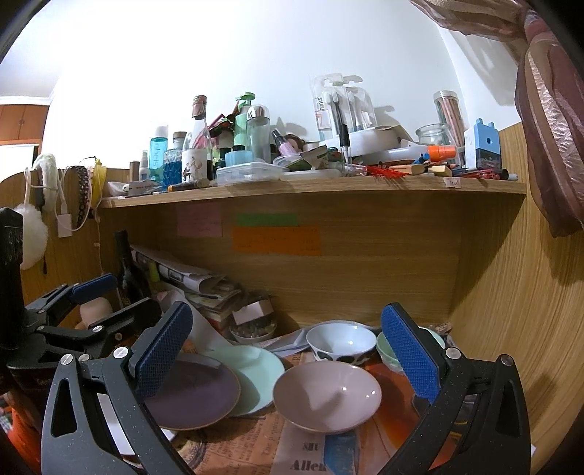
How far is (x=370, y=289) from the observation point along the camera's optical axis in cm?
45.9

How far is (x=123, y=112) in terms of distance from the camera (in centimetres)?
59.4

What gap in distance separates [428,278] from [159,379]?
19.70 inches

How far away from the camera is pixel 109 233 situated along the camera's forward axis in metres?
0.41

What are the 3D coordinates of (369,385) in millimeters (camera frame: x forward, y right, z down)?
(277, 128, 218)

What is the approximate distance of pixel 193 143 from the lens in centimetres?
32.0

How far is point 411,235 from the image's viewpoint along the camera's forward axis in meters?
0.41

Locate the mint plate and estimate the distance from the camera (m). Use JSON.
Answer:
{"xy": [256, 376], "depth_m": 0.367}

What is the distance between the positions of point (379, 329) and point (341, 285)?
13.3 centimetres

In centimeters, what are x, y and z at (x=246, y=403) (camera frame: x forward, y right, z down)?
(29.7, -6.3, 26.2)

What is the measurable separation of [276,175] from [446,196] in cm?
36.1

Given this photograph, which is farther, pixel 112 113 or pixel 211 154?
pixel 112 113

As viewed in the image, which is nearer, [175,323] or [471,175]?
[175,323]

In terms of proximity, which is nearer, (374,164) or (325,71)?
(374,164)

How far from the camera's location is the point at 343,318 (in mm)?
487

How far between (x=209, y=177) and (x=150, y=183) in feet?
0.48

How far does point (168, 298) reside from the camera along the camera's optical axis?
1.376 feet

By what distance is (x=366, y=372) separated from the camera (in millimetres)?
300
